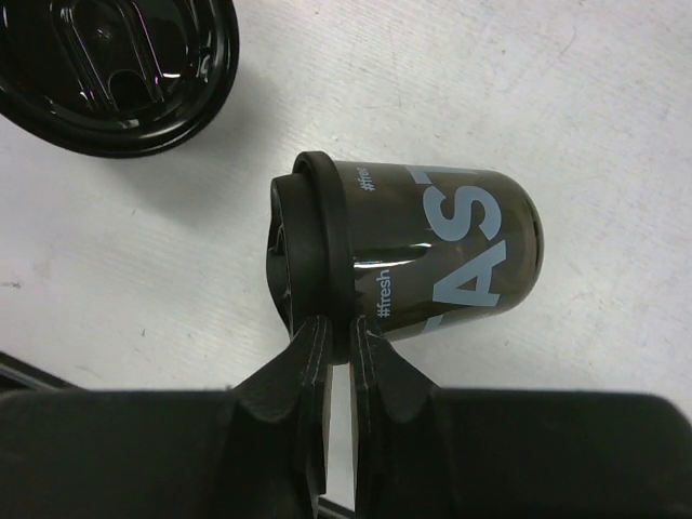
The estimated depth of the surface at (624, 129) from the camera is 23.9 cm.
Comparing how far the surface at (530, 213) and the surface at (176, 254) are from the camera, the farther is the surface at (176, 254).
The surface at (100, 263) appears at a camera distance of 23.2 cm.
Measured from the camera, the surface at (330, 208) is 14.2 cm away.
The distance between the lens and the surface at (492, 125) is 23.7 cm.
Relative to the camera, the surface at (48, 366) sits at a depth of 23.1 cm.
